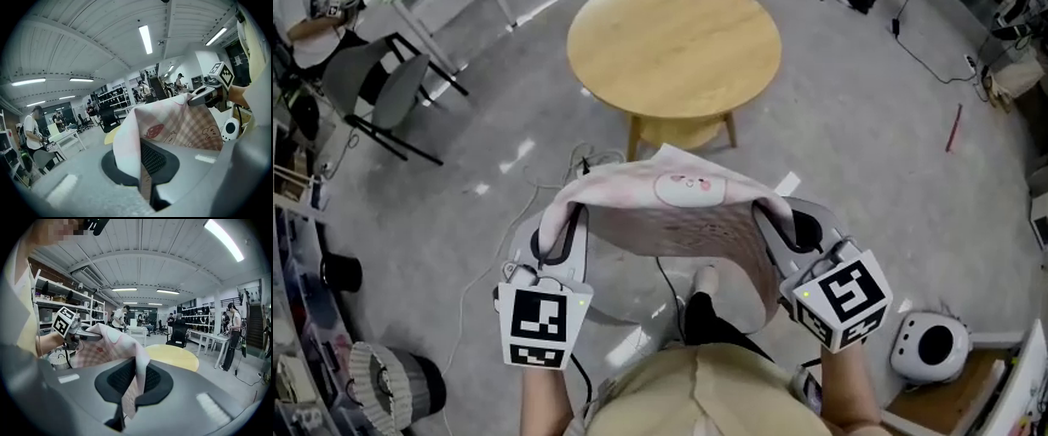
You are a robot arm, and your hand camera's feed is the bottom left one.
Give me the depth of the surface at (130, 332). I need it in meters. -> 1.957 meters
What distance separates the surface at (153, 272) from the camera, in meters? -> 1.879 meters
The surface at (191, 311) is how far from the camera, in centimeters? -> 274.3 centimeters
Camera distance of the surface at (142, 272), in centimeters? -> 195.6 centimeters
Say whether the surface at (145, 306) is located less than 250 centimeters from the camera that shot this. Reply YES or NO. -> NO
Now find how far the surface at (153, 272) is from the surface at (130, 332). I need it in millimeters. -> 2310 millimeters
